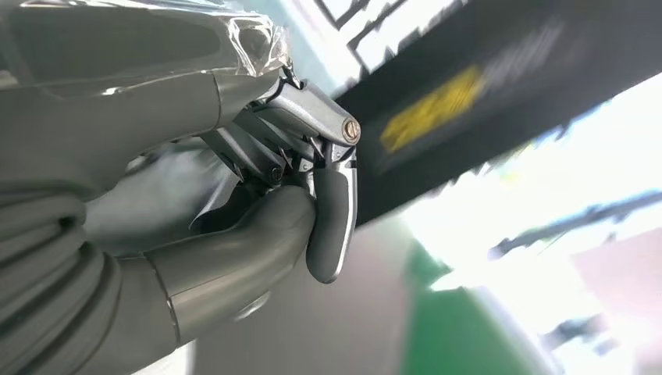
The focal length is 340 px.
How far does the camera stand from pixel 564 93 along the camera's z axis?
265 mm

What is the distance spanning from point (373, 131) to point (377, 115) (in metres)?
0.017

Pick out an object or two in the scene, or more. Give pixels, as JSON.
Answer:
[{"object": "grey wrapping", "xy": [176, 203]}]

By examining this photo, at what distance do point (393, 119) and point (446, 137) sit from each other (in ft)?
0.174

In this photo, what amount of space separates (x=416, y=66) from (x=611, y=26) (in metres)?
0.137

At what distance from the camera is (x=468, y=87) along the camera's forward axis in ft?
0.943

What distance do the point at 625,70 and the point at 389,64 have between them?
17.6cm

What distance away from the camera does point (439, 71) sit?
0.947 ft

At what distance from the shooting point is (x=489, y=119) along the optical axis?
0.293 metres

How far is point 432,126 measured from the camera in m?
0.314

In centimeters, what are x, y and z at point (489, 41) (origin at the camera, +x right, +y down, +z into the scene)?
(12.5, -11.4, 26.6)

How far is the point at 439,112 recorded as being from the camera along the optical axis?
0.305 m

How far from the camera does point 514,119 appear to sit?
0.942ft

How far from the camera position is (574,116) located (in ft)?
0.889

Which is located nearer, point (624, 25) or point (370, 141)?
point (624, 25)

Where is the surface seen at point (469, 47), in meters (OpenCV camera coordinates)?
(0.112, -0.112, 0.272)
